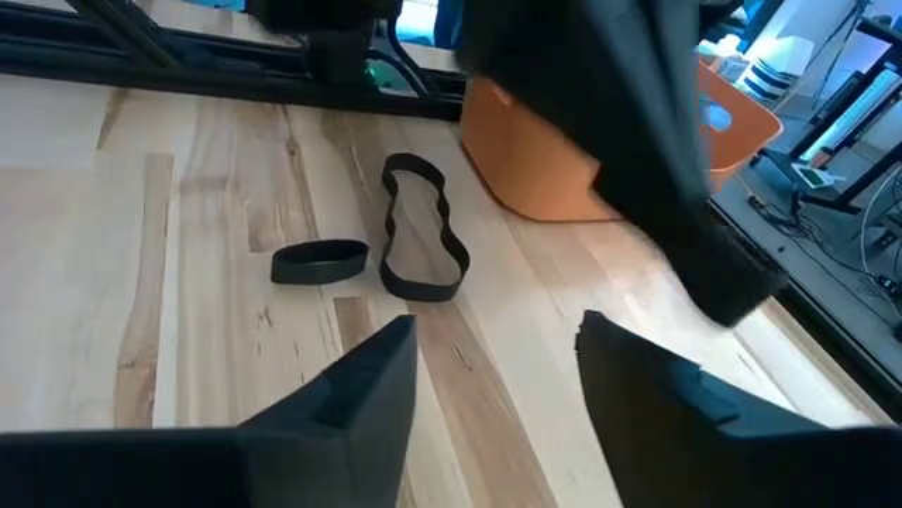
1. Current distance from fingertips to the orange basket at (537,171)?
About 0.261m.
